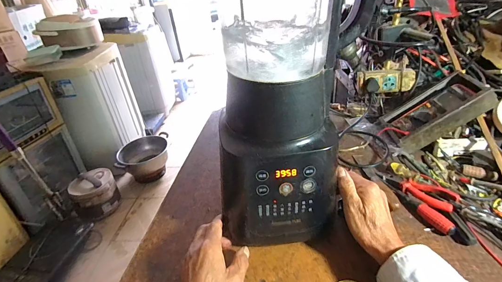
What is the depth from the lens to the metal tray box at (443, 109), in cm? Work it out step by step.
Edges: (397, 144), (491, 88)
Physical size parallel to the image plane: about 25.7 cm
Apparent size = sqrt((491 - 397)^2 + (144 - 88)^2) = 109 px
Focal length: about 270 px
Distance from the camera = focal length * physical size / apparent size = 270 * 25.7 / 109 = 63.7 cm
